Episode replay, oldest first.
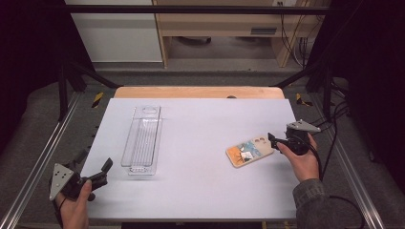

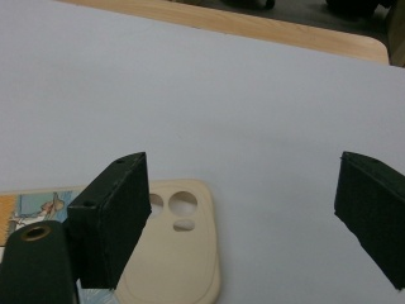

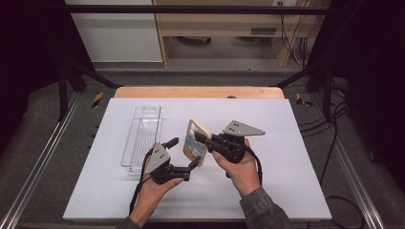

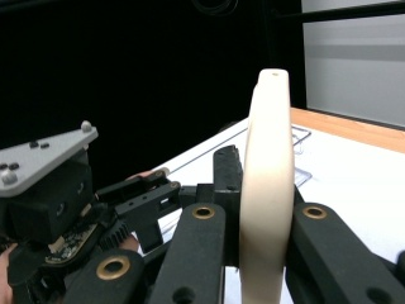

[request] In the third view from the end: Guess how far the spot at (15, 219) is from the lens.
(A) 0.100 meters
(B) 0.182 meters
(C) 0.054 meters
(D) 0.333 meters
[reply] B
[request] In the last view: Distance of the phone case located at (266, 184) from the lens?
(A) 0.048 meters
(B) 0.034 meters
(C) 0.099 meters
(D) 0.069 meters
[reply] D
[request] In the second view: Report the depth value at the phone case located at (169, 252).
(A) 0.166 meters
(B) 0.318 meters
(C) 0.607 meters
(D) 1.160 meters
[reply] A
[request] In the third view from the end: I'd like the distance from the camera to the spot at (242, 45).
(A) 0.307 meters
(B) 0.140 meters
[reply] A
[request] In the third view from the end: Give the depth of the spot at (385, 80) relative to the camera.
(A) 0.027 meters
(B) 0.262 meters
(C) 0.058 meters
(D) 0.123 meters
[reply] B
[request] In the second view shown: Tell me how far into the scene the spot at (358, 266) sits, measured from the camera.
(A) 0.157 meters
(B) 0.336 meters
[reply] A
